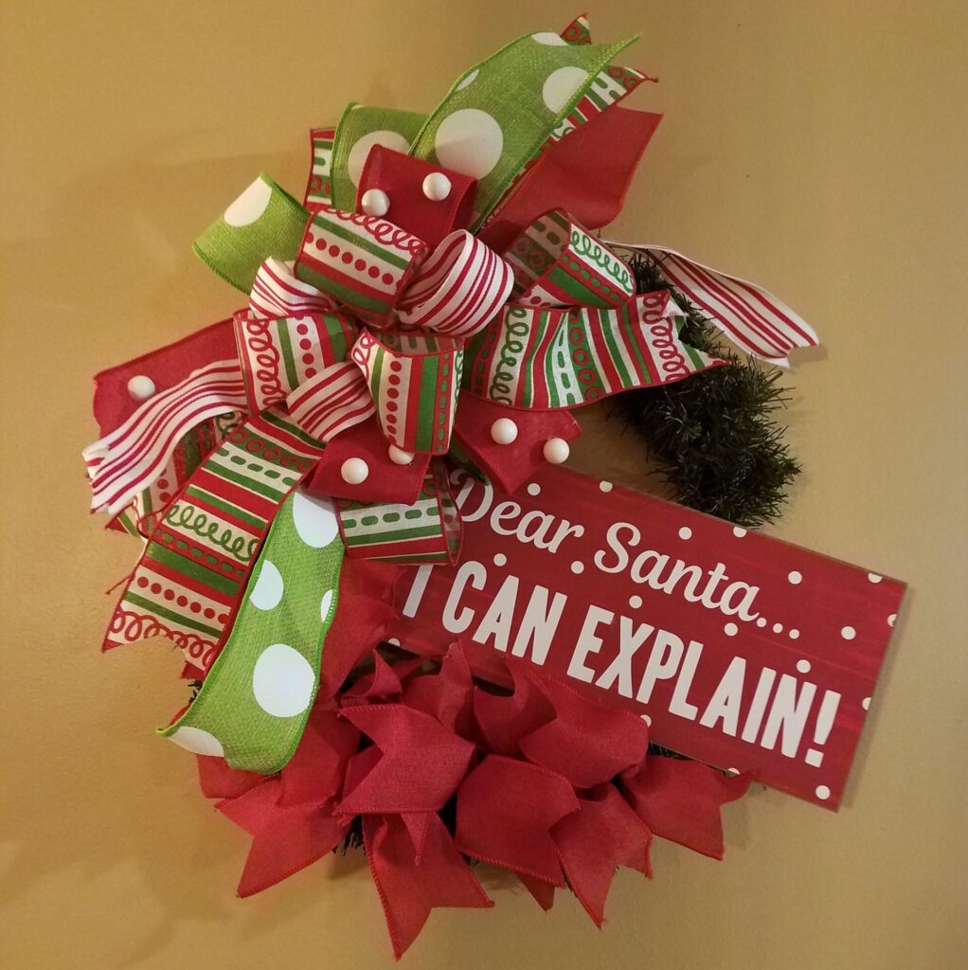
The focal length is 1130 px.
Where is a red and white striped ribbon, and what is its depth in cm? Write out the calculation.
Pixel: (734, 306)
Edges: (602, 240), (812, 347)
Apparent span = √((812 − 602)² + (347 − 240)²) = 236 px
Real span ≈ 17.0 cm
Depth = focal length × real span ÷ apparent span = 1130 × 17.0 ÷ 236 = 81.4 cm
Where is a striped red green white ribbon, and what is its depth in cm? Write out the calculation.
Pixel: (212, 538)
Edges: (110, 647), (288, 418)
Apparent span = √((288 − 110)² + (647 − 418)²) = 290 px
Real span ≈ 19.0 cm
Depth = focal length × real span ÷ apparent span = 1130 × 19.0 ÷ 290 = 74.0 cm
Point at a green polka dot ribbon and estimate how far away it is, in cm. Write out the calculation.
Pixel: (272, 646)
Edges: (229, 763), (326, 498)
Apparent span = √((326 − 229)² + (763 − 498)²) = 282 px
Real span ≈ 18.0 cm
Depth = focal length × real span ÷ apparent span = 1130 × 18.0 ÷ 282 = 72.1 cm
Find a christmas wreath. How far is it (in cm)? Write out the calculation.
Pixel: (390, 473)
Edges: (397, 955), (498, 51)
Apparent span = √((498 − 397)² + (955 − 51)²) = 910 px
Real span ≈ 61.4 cm
Depth = focal length × real span ÷ apparent span = 1130 × 61.4 ÷ 910 = 76.2 cm
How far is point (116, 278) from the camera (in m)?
0.869
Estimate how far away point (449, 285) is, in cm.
70.7
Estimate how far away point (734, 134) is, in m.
0.864
